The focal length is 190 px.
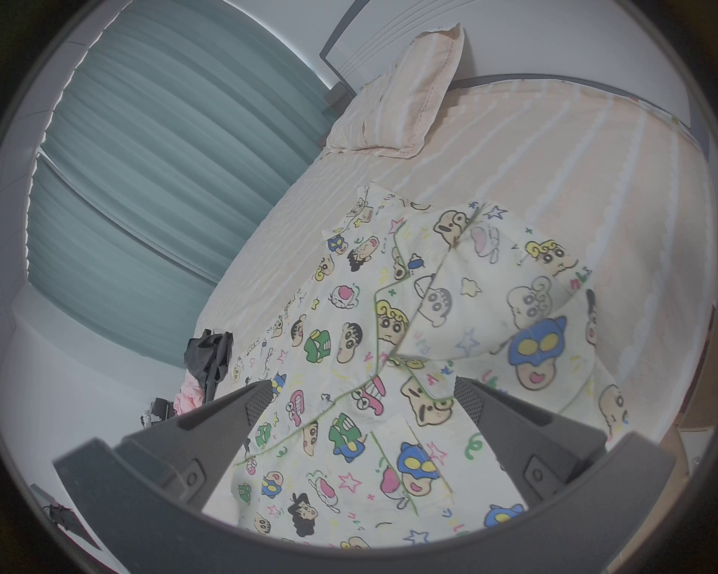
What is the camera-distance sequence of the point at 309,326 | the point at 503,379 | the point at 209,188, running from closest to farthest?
1. the point at 503,379
2. the point at 309,326
3. the point at 209,188

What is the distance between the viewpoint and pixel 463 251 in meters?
0.191

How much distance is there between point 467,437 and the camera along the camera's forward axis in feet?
0.356

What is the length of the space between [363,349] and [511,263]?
0.587 ft

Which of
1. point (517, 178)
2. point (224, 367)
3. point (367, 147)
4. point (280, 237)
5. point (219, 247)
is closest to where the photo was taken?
point (517, 178)

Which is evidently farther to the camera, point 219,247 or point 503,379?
point 219,247

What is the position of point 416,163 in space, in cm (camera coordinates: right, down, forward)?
(11.3, -24.3, 33.2)

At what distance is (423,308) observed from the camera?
0.653 feet

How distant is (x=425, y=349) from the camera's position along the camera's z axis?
179mm

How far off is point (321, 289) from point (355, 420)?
0.660 feet

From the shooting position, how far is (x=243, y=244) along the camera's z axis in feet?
4.571

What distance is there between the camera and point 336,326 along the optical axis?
0.856ft

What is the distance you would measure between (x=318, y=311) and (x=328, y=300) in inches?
1.00

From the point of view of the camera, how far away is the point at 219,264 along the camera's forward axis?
1.388 m

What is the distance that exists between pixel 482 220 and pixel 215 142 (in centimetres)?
158.5

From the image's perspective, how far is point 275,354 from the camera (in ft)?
1.075

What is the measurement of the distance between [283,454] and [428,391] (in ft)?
0.761

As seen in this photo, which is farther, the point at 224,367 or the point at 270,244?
the point at 270,244

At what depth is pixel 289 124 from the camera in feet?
3.465

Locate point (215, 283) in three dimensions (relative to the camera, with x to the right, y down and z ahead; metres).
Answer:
(-1.242, -0.038, 1.446)

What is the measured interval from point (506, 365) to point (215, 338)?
0.734 m

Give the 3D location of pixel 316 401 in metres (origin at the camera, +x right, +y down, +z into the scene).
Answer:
(-0.053, 0.145, 0.222)

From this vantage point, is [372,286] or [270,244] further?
[270,244]
